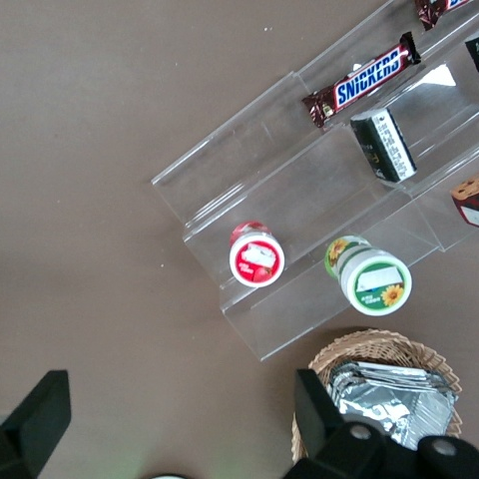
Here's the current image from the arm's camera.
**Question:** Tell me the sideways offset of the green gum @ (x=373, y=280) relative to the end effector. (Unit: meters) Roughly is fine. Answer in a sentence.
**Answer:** Taken left-right from the claw, the green gum @ (x=373, y=280) is located 0.15m right.

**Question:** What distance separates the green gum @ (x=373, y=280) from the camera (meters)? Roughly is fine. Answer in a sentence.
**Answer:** The green gum @ (x=373, y=280) appears at a camera distance of 0.32m.

